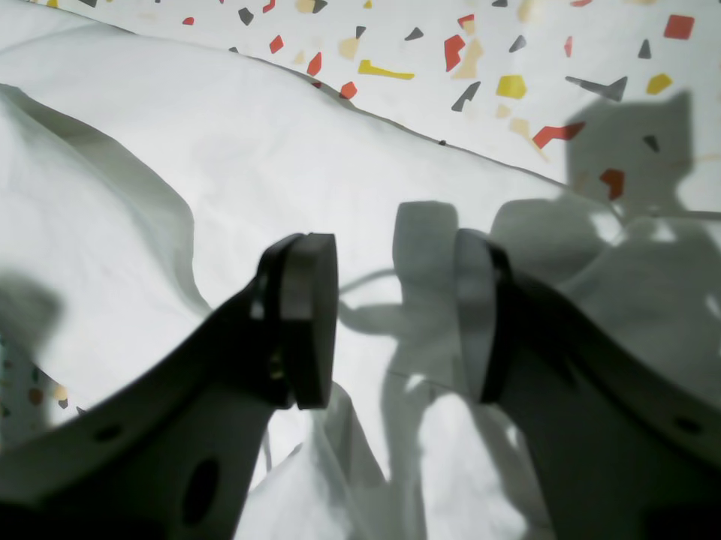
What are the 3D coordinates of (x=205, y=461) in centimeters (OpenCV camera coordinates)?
(-2.5, 3.2, 7.0)

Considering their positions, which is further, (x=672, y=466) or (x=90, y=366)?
(x=90, y=366)

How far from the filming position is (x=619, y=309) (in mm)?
147

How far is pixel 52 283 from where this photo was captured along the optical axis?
261 millimetres

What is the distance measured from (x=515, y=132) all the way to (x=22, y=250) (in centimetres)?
28.5

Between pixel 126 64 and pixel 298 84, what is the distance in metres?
0.118

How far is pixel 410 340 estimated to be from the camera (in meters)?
0.195

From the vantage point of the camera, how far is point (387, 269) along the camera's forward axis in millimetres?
202

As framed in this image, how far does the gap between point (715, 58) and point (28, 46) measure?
0.390 meters

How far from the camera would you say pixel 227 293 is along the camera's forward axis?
22.9cm

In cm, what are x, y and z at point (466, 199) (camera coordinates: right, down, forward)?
(5.0, -3.3, 18.9)

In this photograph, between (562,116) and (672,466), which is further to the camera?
(562,116)

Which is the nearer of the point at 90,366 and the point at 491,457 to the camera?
the point at 491,457

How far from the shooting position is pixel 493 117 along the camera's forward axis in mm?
185

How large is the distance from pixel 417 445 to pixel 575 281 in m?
0.104

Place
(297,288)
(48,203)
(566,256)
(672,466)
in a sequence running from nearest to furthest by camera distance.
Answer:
(672,466) < (297,288) < (566,256) < (48,203)

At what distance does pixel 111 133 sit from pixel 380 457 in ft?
0.800

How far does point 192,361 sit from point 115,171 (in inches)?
8.60

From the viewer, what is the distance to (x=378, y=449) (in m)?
0.201

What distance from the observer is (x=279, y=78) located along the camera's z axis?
0.222 metres

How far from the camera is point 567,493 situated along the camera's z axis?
7.0 centimetres

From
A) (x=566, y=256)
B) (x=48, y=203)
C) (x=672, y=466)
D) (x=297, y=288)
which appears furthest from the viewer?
(x=48, y=203)

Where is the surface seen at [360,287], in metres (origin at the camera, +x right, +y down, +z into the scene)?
(0.001, 0.009, 0.206)
